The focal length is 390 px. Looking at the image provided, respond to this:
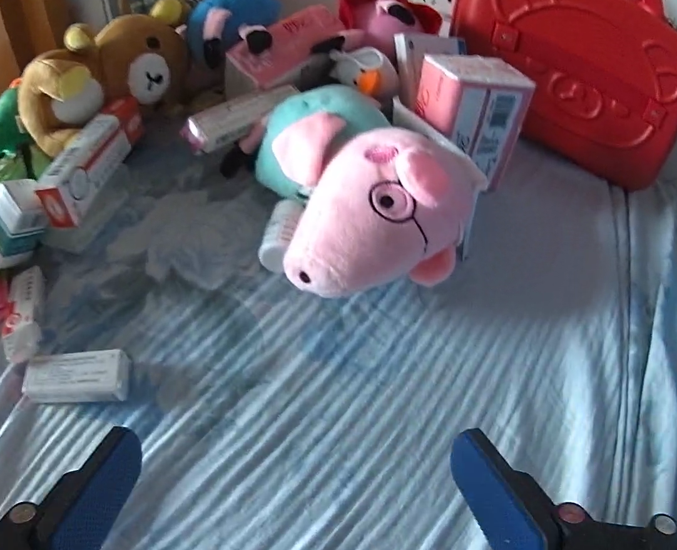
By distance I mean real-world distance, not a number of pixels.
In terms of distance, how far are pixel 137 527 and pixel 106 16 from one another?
2.443 feet

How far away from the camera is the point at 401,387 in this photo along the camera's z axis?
8.39 inches

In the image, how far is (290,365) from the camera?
0.708 feet

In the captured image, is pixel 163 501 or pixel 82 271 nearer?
pixel 163 501

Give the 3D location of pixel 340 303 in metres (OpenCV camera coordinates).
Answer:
(0.001, 0.018, 0.247)

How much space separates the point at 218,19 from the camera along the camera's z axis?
0.933ft

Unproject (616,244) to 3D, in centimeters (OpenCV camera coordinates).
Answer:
(28.1, -4.0, 31.4)

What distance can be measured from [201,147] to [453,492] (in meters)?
0.288

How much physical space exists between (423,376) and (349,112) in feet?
0.560

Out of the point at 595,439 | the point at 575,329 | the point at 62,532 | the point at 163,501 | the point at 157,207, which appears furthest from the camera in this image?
the point at 157,207

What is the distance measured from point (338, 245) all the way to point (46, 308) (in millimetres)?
218

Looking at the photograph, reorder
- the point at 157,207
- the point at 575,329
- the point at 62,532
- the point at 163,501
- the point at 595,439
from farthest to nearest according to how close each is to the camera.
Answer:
1. the point at 157,207
2. the point at 575,329
3. the point at 595,439
4. the point at 163,501
5. the point at 62,532

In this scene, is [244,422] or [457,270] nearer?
[244,422]

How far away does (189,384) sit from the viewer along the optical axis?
203 mm

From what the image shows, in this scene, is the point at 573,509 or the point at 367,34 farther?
the point at 367,34

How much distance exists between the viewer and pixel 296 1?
0.508 m

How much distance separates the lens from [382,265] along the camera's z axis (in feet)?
0.635

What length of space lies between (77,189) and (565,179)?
0.465 meters

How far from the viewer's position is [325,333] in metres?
0.231

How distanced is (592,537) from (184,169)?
0.368 meters

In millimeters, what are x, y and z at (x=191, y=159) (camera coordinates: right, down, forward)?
(-135, -112, 336)

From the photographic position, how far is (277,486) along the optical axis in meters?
0.172

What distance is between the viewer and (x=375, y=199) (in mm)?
193
